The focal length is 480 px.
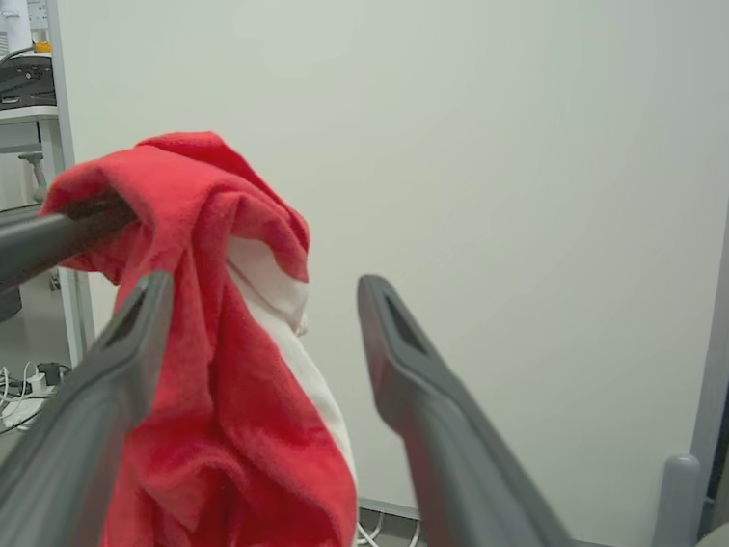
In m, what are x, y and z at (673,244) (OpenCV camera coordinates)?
(0.366, -0.035, 0.640)

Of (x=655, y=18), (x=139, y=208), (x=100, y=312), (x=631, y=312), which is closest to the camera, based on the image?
(x=139, y=208)

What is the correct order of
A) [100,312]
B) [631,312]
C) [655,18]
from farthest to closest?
[100,312]
[631,312]
[655,18]

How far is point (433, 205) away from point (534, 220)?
127 millimetres

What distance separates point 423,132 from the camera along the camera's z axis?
657 millimetres

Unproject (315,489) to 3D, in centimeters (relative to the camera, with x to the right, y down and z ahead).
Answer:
(-1.3, 5.8, 12.6)

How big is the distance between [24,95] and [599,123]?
1.11 m

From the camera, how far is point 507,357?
2.331ft

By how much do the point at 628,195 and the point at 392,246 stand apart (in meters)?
0.29

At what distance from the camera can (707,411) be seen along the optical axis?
68.2cm

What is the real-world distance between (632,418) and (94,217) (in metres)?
0.74

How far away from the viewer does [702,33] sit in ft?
1.90

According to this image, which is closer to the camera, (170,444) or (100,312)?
(170,444)

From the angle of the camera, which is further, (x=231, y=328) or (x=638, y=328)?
(x=638, y=328)

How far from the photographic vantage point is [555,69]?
2.013 ft

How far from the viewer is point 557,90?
61.9cm

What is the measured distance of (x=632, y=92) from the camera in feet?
1.99

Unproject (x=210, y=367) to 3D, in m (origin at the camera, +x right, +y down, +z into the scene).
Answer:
(-0.041, 0.025, 0.122)

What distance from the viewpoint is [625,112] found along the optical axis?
0.61m

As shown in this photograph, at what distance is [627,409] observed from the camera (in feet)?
2.29

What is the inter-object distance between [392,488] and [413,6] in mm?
719

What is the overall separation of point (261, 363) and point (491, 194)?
58.3cm

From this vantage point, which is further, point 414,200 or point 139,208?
point 414,200
